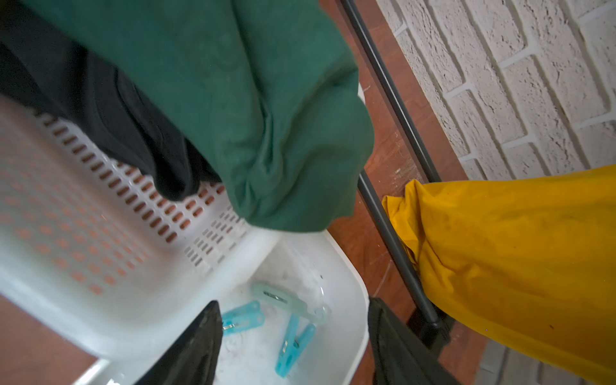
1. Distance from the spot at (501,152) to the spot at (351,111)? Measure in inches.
It's about 19.8 inches.
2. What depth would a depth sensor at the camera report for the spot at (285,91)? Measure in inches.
5.2 inches.
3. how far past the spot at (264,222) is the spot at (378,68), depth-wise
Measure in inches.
It's 8.6 inches deeper.
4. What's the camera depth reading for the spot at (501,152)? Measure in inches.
I'd estimate 18.1 inches.
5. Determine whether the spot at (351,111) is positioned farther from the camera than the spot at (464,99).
No.
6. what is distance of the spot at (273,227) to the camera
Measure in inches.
It's 6.3 inches away.
